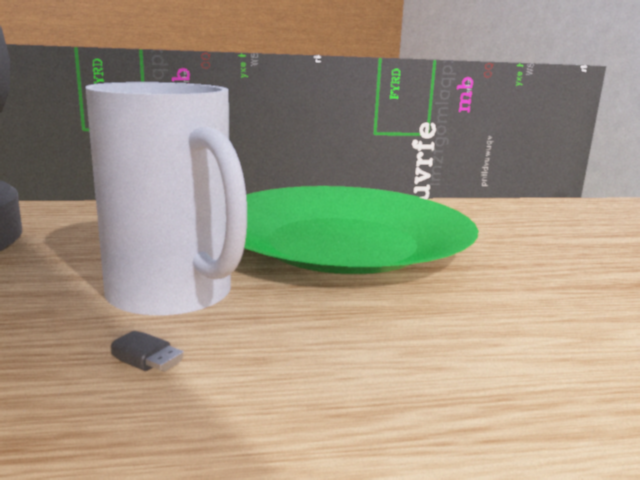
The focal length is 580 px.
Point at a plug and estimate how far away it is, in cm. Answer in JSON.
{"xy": [145, 351], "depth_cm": 25.0}
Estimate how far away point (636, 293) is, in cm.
35.4
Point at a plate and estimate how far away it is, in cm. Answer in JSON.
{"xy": [353, 229], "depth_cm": 44.0}
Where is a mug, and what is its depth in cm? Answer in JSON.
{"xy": [165, 195], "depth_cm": 28.3}
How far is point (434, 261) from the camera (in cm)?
39.3
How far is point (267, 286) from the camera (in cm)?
34.3
